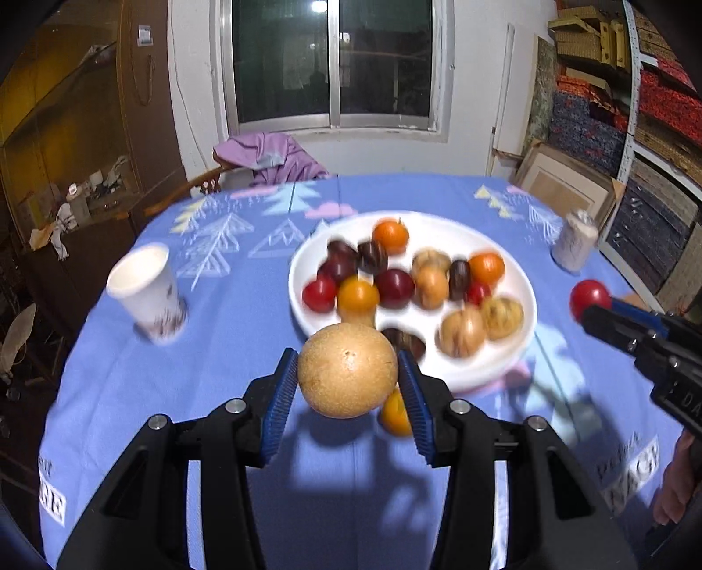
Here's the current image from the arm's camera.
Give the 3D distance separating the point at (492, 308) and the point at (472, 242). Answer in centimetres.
14.1
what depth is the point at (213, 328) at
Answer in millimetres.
252
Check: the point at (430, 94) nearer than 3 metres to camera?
Yes
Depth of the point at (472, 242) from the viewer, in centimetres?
32.0
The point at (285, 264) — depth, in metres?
0.329
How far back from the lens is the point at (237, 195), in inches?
19.3
